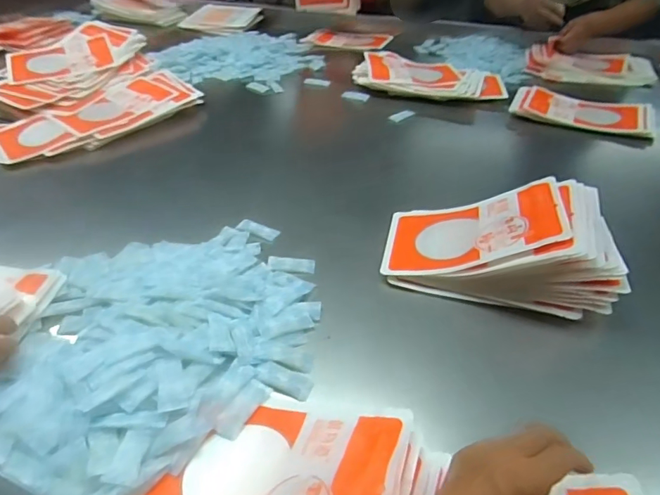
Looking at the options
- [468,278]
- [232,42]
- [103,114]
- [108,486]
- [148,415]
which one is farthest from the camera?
[232,42]

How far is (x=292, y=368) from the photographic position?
53.1 cm

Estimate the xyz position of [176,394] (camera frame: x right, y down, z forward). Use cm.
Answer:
(-15.6, 15.0, 47.7)

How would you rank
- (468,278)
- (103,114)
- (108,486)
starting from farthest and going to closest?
(103,114) → (468,278) → (108,486)

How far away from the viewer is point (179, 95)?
1.08 m

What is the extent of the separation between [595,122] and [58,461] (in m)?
1.09

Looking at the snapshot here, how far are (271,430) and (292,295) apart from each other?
18.8cm

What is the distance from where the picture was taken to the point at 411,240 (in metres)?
0.71

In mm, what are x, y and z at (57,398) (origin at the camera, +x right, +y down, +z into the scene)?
(-275, 152, 473)

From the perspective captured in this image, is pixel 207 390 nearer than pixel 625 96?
Yes

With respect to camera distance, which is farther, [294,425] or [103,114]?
[103,114]

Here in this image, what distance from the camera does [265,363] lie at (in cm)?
52.9

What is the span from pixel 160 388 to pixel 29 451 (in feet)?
0.41

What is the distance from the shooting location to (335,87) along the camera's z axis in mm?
1243

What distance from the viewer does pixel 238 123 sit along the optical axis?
115.8 cm

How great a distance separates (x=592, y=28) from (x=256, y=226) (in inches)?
43.06

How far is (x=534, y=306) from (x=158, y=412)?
451mm

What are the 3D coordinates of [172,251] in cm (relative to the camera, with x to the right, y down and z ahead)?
(-22.6, 0.6, 67.0)

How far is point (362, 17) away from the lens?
1.68 meters

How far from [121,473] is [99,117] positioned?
845mm

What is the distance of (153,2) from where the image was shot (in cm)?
177.7

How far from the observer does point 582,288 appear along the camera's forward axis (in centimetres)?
55.3

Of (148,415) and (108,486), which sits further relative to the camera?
(148,415)
